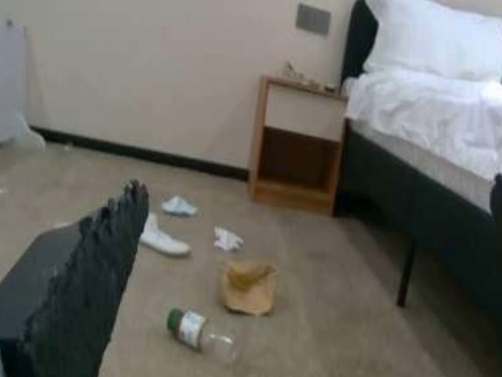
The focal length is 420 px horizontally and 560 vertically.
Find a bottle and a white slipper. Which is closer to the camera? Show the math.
Bottle: pixel (190, 327), depth: about 94.1 cm
White slipper: pixel (157, 240), depth: about 134.4 cm
Depths: 94.1 < 134.4
Closer to the camera: bottle
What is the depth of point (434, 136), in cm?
119.1
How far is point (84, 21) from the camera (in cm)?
202.6
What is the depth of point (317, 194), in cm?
206.4
